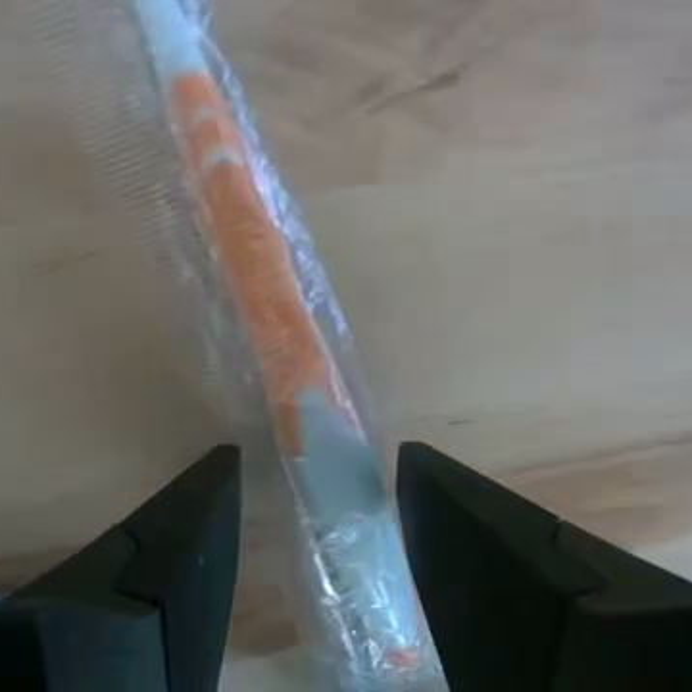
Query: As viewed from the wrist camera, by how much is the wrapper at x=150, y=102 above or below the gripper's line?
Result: 59 millimeters up
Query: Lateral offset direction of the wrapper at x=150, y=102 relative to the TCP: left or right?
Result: left
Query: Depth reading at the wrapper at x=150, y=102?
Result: about 89 millimeters
